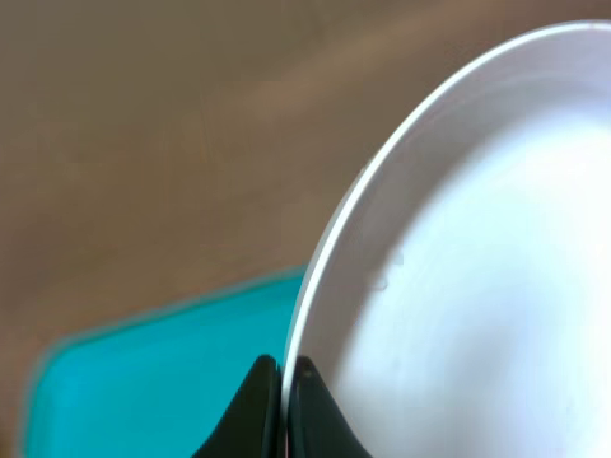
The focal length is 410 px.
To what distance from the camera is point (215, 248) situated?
387 mm

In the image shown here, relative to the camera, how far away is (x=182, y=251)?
397mm

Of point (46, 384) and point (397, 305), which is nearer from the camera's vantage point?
point (397, 305)

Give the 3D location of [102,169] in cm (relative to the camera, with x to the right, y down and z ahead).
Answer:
(-23.9, -7.0, 47.2)

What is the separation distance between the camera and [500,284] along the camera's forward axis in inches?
5.10

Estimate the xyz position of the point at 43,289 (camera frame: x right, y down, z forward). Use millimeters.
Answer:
(-285, 66, 433)

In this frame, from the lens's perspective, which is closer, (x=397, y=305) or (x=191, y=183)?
(x=397, y=305)

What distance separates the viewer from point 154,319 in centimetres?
37.6

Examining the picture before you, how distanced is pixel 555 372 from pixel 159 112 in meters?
0.460

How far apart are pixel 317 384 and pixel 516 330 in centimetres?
8.4

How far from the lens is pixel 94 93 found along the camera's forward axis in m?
0.484

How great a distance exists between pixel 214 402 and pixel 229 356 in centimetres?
3.7

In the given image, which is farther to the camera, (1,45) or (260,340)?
(1,45)

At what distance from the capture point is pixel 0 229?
1.604 feet

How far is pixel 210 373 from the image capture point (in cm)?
34.1

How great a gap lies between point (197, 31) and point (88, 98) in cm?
15.7

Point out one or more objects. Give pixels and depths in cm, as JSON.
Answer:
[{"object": "white plate", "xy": [511, 255], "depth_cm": 13.0}]

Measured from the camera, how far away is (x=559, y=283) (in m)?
0.138
